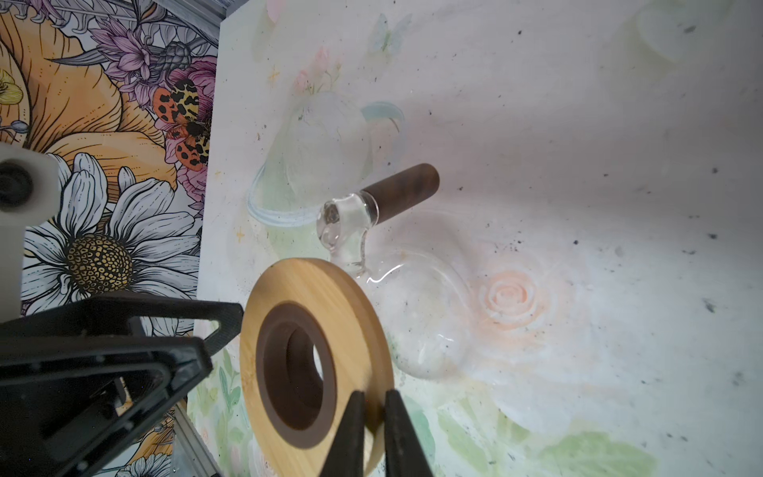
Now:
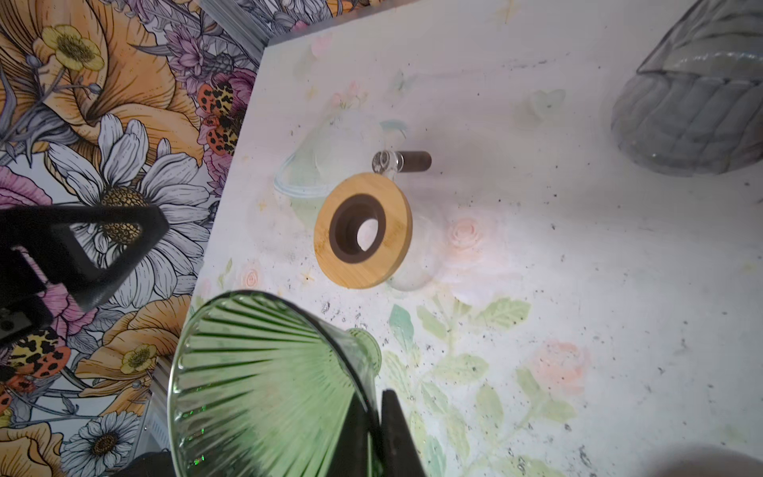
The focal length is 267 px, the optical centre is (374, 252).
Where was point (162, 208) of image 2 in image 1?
[141, 247]
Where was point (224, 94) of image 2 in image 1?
[187, 95]
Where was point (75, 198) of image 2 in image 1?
[35, 260]
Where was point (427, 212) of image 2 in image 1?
[440, 258]
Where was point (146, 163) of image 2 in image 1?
[109, 202]
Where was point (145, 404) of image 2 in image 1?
[172, 443]
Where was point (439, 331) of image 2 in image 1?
[476, 459]
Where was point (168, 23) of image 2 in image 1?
[92, 19]
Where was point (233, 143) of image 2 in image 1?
[207, 154]
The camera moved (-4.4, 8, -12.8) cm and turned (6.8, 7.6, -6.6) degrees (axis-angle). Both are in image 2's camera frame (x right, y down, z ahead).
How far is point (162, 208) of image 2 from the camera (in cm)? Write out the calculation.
Match in image 1: (141, 247)
Lens distortion: small
With the camera's turn undone = (141, 247) rotated by (-6.8, -7.6, 6.6) degrees = (71, 247)
Parallax in x = 71 - 162 = -91 px
Pixels from centre = 71 - 374 = -303 px
Depth = (focal length * move right - pixels from centre * move ahead) / parallax = (267 * (-4.4) - (-303) * (-12.8)) / (-91) = (-1174.8 - 3878.4) / (-91) = -5053.2 / (-91) = 55.5 cm
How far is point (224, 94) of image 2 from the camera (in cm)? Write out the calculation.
Match in image 1: (187, 95)
Lens distortion: small, but non-square pixels can throw off triangulation
Depth: about 62.1 cm
